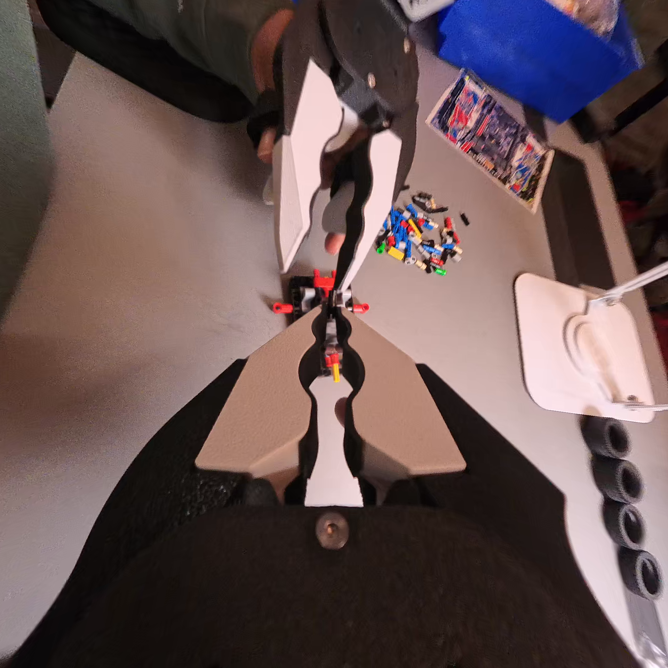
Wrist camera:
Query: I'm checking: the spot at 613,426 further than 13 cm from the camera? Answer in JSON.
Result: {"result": true}
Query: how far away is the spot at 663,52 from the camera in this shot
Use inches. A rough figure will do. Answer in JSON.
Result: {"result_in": 53}
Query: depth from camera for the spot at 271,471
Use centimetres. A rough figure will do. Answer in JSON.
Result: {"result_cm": 7}
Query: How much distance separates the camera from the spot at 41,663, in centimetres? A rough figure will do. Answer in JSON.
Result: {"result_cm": 4}
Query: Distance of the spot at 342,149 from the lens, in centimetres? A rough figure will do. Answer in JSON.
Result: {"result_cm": 20}
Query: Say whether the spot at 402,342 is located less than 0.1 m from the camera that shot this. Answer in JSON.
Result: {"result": false}
